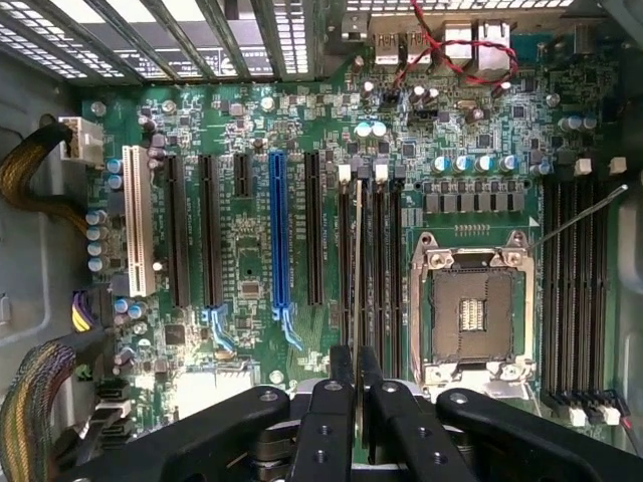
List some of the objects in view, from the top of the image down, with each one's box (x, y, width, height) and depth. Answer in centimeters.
1. green motherboard: [83, 35, 535, 398], 23.6 cm
2. multicolored cable bundle: [0, 123, 87, 112], 16.5 cm
3. white expansion slot: [123, 146, 33, 150], 21.8 cm
4. blue expansion slot: [268, 151, 33, 198], 23.2 cm
5. black memory slot: [304, 152, 20, 153], 23.2 cm
6. black expansion slot: [233, 153, 20, 44], 22.6 cm
7. black memory slot: [164, 155, 26, 152], 22.5 cm
8. black memory slot: [199, 156, 24, 151], 22.9 cm
9. black memory slot: [542, 178, 19, 215], 23.5 cm
10. black expansion slot: [542, 179, 67, 241], 23.8 cm
11. black memory slot: [390, 182, 13, 197], 23.7 cm
12. black memory slot: [358, 182, 15, 163], 23.7 cm
13. black memory slot: [575, 183, 19, 208], 23.5 cm
14. black memory slot: [372, 185, 19, 192], 23.5 cm
15. black memory slot: [559, 185, 18, 205], 23.9 cm
16. black memory slot: [338, 186, 14, 158], 23.3 cm
17. black memory slot: [589, 186, 21, 204], 23.5 cm
18. multicolored cable bundle: [71, 291, 24, 41], 20.1 cm
19. multicolored cable bundle: [0, 340, 75, 142], 15.8 cm

